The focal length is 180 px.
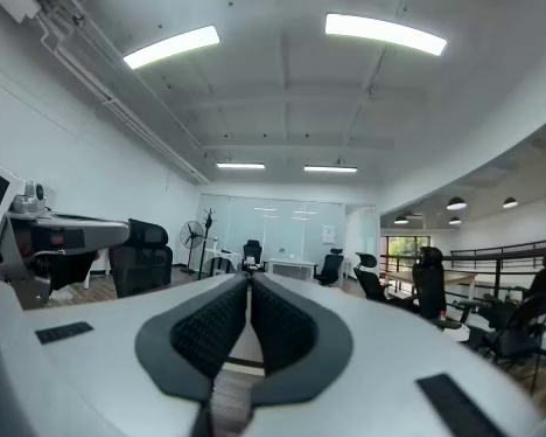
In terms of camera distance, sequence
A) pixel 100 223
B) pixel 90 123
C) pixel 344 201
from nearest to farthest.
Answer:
pixel 100 223, pixel 90 123, pixel 344 201

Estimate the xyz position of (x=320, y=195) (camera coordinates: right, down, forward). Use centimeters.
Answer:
(132.8, -61.3, 487.2)

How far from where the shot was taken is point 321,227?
4734 mm

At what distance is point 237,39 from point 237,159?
3619 mm

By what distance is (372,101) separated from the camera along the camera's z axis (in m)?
2.596

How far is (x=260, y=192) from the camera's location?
502.2 centimetres

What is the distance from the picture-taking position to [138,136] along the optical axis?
264.1cm

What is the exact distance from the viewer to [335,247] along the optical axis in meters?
4.621

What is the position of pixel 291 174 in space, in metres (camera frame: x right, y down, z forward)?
(0.547, -1.268, 5.049)

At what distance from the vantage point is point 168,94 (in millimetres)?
2592

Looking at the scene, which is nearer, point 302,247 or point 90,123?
point 90,123

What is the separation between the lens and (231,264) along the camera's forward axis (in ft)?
14.179

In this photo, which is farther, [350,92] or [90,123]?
[350,92]

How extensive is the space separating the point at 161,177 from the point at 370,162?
221.23 inches

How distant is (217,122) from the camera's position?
11.692 feet

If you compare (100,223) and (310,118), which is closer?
(100,223)

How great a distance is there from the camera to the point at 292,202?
4909 millimetres

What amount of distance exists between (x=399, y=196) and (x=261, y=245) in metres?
3.598

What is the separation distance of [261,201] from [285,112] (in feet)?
8.320

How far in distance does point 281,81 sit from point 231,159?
10.065 feet

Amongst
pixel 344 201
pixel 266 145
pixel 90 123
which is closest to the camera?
pixel 90 123

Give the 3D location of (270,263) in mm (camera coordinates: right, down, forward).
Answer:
(-56, 1012, 3983)

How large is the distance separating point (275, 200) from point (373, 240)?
2.955 meters
